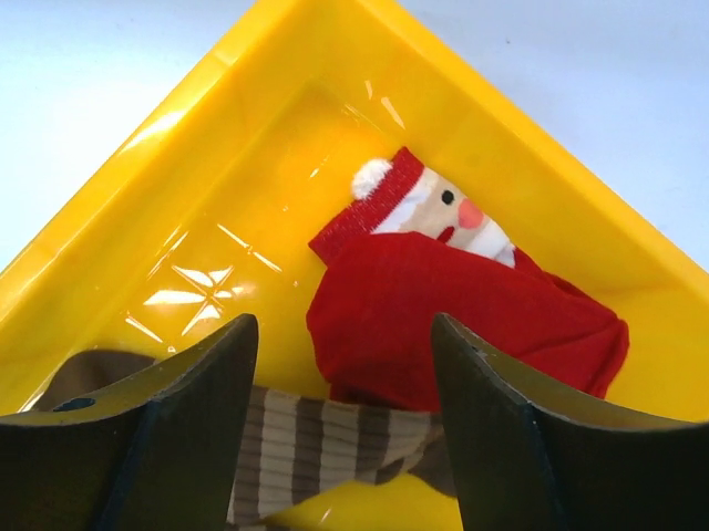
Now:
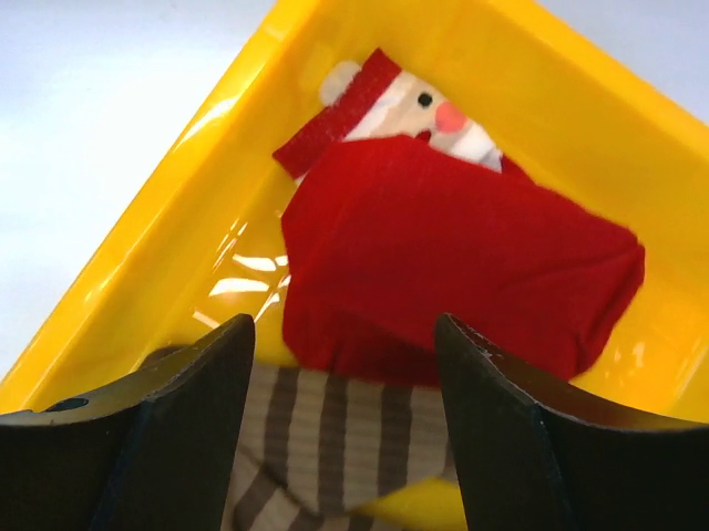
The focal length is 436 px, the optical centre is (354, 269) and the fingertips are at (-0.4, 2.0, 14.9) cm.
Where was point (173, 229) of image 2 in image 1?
[108, 233]
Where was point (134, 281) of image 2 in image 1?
[64, 280]
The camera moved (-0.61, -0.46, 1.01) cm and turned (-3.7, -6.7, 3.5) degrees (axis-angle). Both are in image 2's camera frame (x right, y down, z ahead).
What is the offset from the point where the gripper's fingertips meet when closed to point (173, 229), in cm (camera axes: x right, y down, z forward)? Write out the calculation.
Match in image 1: (108, 233)
Lens distortion: small
Without the rotation = (108, 233) rotated by (3.7, 6.7, -3.5) degrees = (168, 220)
Parallax in y = 220 − 229 = -9 px, too small to triangulate
Estimated depth ≈ 14.4 cm
Right of the camera = (x − centre x) × depth / focal length = (173 − 354) × 14.4 / 436 = -6.0 cm
Down from the camera = (y − centre y) × depth / focal length = (229 − 269) × 14.4 / 436 = -1.3 cm
From the fingertips = (right, down, depth) − fingertips = (-6.0, -1.3, 14.4) − (-0.4, 2.0, 14.9) = (-5.6, -3.3, -0.5) cm
Would closing now pinch that exact spot? no
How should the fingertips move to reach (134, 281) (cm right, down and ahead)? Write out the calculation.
Match in image 1: (64, 280)
Lens distortion: small
Without the rotation = (64, 280) rotated by (3.7, 6.7, -3.5) degrees = (133, 267)
Parallax in y = 267 − 281 = -14 px
Pixels from centre = 267 − 269 = -2 px
Depth = (focal length × move down − pixels from centre × move ahead) / parallax = (436 × (-0.46) − (-2) × 1.01) / (-14) = (-200.56 − (-2.02)) / (-14) = -198.54 / (-14) = 14.2 cm
Right of the camera = (x − centre x) × depth / focal length = (134 − 354) × 14.2 / 436 = -7.2 cm
Down from the camera = (y − centre y) × depth / focal length = (281 − 269) × 14.2 / 436 = 0.4 cm
From the fingertips = (right, down, depth) − fingertips = (-7.2, 0.4, 14.2) − (-0.4, 2.0, 14.9) = (-6.8, -1.6, -0.7) cm
Would closing now pinch that exact spot? no
